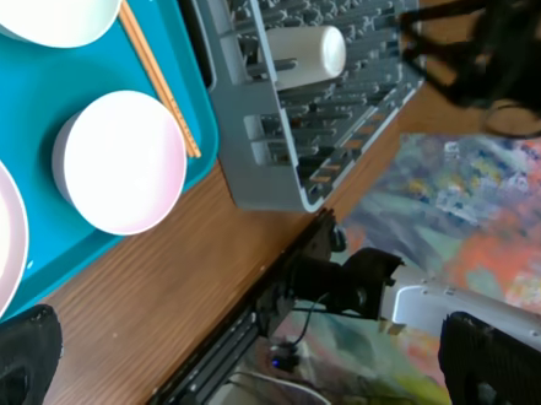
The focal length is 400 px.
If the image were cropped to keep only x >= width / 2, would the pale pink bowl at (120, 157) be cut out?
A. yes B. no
A. yes
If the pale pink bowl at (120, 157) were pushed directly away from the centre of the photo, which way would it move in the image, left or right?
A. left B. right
A. left
